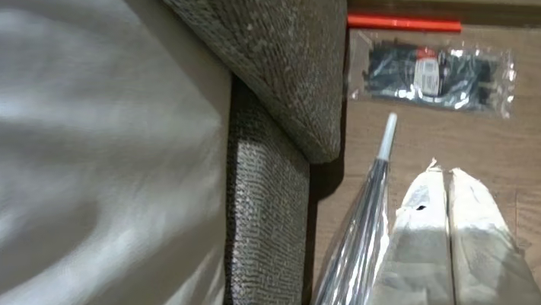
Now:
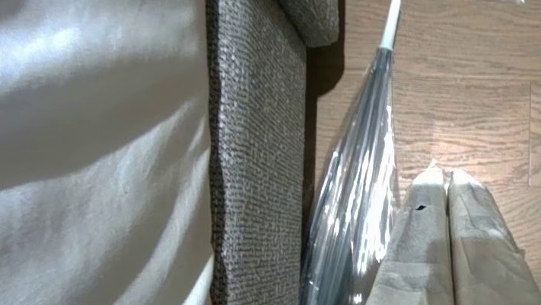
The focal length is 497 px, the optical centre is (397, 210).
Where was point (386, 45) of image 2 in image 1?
[383, 156]
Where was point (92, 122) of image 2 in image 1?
[134, 293]
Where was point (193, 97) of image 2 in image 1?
[213, 244]
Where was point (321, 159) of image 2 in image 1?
[320, 260]
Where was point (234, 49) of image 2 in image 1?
[249, 192]
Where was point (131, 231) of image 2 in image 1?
out of view
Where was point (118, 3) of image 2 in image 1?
[161, 188]
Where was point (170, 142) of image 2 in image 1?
[192, 290]
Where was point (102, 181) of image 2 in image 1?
out of view
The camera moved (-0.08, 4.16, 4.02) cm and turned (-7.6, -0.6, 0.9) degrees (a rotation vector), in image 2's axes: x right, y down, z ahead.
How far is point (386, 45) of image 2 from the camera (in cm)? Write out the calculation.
In image 1: (383, 156)
Lens distortion: small
Without the rotation = (383, 156) rotated by (7.6, 0.6, -0.9) degrees = (387, 88)
Shift in y = 88 − 45 = 43 px
Pixels from centre = 88 − 210 = -122 px
Depth = (focal length × move down − pixels from centre × move ahead) ÷ shift = (497 × 4.16 − (-122) × 4.02) ÷ 43 = (2067.52 − (-490.44)) ÷ 43 = 2557.96 ÷ 43 = 59.5 cm
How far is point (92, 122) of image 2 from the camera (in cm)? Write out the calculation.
In image 1: (134, 293)
Lens distortion: small
Without the rotation = (134, 293) rotated by (7.6, 0.6, -0.9) degrees = (145, 230)
Shift in y = 230 − 122 = 108 px
Pixels from centre = 230 − 210 = 20 px
Depth = (focal length × move down − pixels from centre × move ahead) ÷ shift = (497 × 4.16 − 20 × 4.02) ÷ 108 = (2067.52 − 80.4) ÷ 108 = 1987.12 ÷ 108 = 18.4 cm
